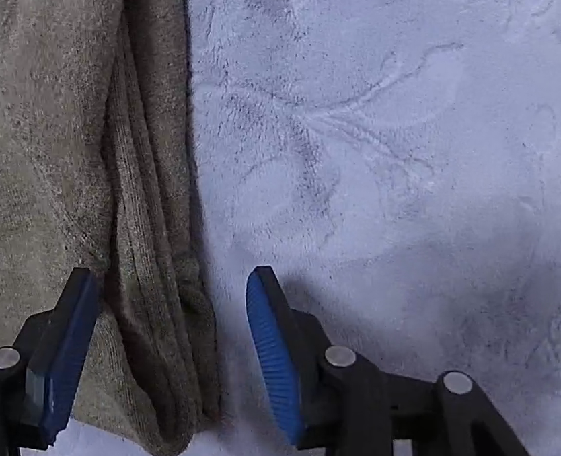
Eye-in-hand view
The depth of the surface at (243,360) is 0.140 m.
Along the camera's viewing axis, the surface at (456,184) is 0.114 m out.
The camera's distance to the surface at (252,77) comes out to 0.127 m.
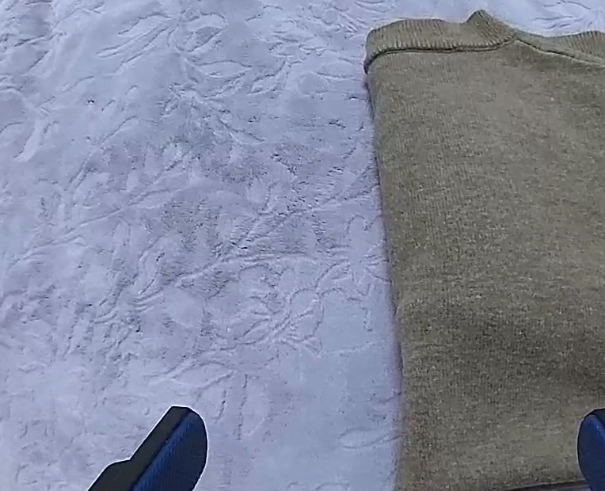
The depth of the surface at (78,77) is 0.348 m.
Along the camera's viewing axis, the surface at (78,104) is 0.339 m out.
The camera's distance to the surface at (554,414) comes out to 0.197 m.
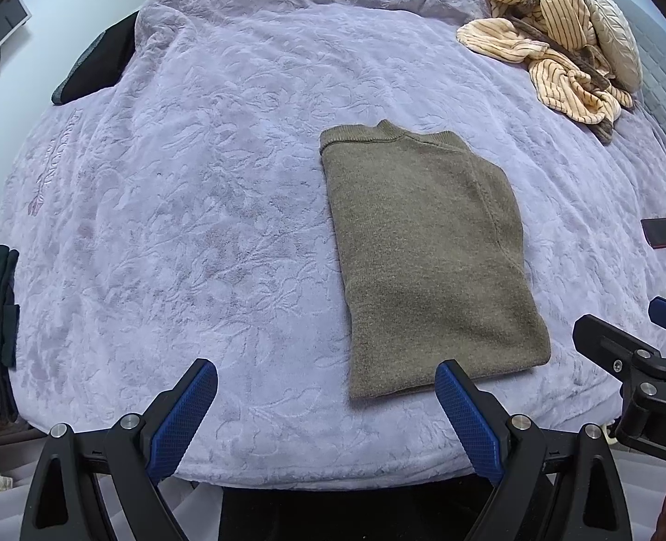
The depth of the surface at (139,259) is 0.267 m.
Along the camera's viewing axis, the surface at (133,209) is 0.285 m out.
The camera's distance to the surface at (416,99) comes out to 0.355 m.
